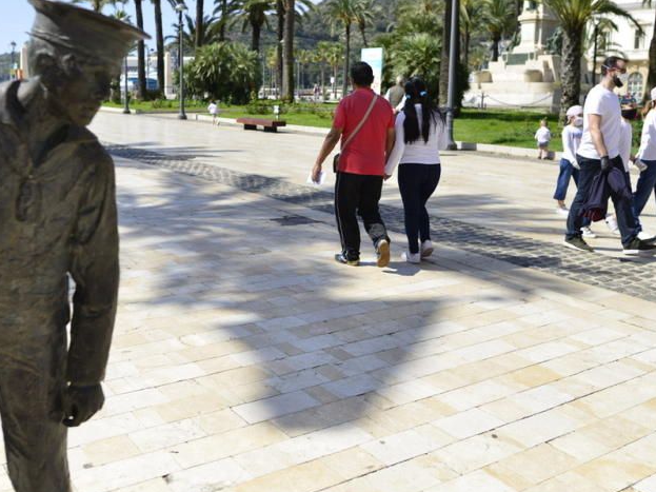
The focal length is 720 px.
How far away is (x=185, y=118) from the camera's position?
31.8 m

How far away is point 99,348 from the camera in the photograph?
2.05 metres

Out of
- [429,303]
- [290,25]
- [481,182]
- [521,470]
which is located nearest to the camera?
[521,470]

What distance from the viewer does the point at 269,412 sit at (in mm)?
3698

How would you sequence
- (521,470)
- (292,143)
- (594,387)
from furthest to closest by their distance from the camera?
(292,143), (594,387), (521,470)

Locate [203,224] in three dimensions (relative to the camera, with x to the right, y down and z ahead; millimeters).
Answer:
(-1460, -249, 8401)

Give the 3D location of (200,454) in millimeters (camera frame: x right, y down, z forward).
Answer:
(-576, 938, 3269)

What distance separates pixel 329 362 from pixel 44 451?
2468 millimetres

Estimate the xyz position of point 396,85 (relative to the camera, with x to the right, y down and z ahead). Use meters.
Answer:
(0.70, -1.64, 7.34)

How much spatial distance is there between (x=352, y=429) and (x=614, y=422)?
1.34 m

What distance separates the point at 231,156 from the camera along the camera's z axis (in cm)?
1611

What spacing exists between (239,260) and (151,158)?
9.31 metres

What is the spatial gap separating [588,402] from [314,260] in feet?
11.0

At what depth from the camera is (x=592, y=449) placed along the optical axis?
11.3 feet

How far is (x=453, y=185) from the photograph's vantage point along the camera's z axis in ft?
40.3

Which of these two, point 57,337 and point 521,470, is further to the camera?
point 521,470

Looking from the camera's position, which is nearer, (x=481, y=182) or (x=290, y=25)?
(x=481, y=182)

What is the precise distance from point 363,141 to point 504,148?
1311 centimetres

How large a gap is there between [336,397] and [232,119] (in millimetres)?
25903

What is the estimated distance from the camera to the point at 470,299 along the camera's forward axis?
18.9ft

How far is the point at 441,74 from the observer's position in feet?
75.1

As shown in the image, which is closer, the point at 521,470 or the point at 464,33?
the point at 521,470

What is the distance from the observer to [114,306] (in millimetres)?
2060
